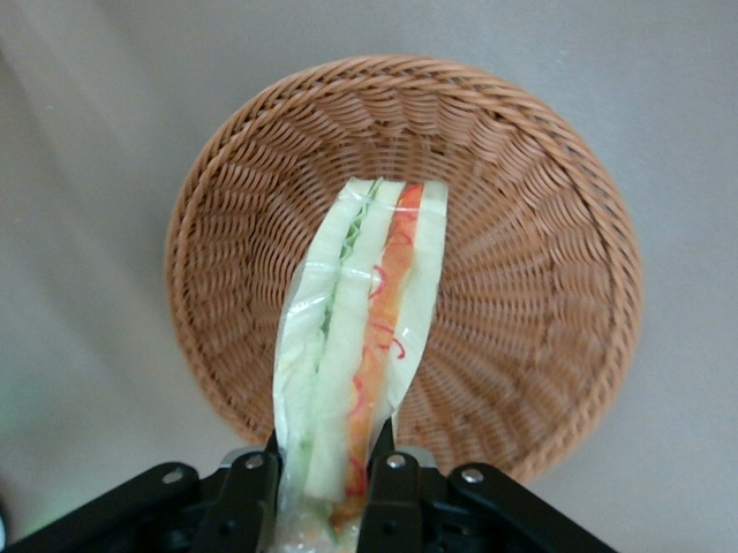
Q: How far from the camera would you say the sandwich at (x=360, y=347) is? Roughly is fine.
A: 0.15 metres
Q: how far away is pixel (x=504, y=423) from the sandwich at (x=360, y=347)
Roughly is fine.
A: 0.21 metres
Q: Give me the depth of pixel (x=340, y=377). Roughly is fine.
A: 0.14 metres
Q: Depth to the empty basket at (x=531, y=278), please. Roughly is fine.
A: 0.29 metres
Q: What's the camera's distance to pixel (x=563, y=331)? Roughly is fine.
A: 0.29 metres
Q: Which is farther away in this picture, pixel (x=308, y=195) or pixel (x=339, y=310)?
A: pixel (x=308, y=195)
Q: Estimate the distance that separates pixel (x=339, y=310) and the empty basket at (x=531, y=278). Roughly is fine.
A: 0.18 metres
